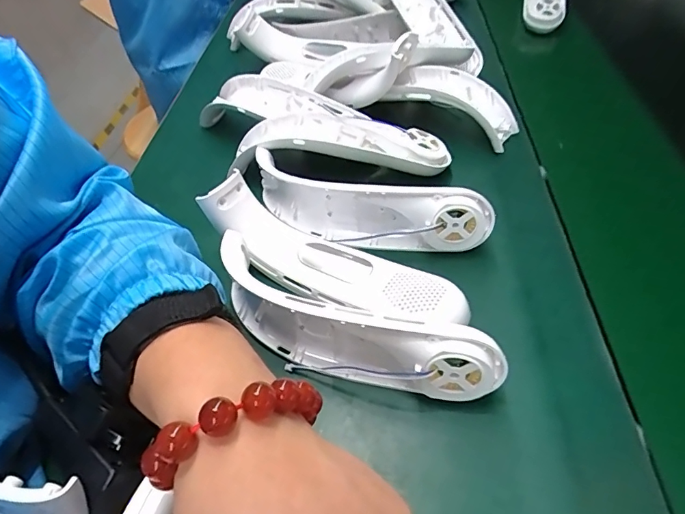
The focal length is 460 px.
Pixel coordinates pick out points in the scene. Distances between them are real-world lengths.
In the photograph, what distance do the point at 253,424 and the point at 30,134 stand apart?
0.19 metres

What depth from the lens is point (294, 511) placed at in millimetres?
158

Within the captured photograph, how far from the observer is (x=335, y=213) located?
0.37m

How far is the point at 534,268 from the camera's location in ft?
1.09

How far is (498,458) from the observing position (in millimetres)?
251

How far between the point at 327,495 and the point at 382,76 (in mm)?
384

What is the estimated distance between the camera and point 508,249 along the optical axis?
1.158 ft

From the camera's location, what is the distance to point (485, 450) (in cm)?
25.5

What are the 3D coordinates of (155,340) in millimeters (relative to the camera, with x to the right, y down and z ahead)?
(-84, 37, 204)

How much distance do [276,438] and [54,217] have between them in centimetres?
17.2

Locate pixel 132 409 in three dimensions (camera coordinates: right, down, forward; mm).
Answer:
(-102, 74, 220)

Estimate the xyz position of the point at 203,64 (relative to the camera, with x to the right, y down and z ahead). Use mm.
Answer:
(-210, -290, 688)

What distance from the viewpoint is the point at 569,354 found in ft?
0.92

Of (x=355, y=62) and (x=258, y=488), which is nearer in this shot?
(x=258, y=488)

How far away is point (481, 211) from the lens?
12.82 inches

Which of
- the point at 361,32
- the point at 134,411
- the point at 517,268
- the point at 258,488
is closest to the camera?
the point at 258,488

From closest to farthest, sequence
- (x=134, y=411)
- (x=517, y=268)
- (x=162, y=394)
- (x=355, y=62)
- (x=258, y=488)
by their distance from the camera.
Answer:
(x=258, y=488), (x=162, y=394), (x=134, y=411), (x=517, y=268), (x=355, y=62)

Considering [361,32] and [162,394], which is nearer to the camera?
[162,394]

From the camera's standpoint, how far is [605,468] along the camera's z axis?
0.785ft

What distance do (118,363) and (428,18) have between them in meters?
0.52

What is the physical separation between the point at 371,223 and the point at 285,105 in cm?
18.1

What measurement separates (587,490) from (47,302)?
11.84 inches
